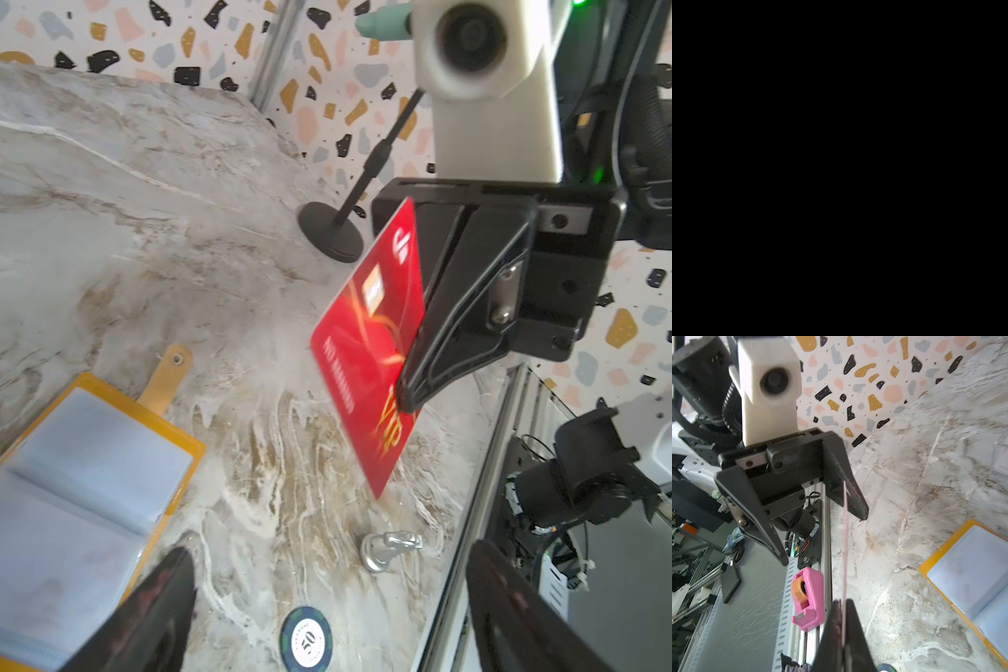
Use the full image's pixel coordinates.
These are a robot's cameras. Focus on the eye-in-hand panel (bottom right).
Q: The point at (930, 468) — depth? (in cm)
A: 37.5
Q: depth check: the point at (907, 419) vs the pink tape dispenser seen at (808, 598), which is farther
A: point at (907, 419)
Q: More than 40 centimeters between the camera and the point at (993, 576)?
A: no
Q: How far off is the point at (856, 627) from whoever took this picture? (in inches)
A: 2.9
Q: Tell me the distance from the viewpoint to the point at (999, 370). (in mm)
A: 399
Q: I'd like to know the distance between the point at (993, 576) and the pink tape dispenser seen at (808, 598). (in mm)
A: 290
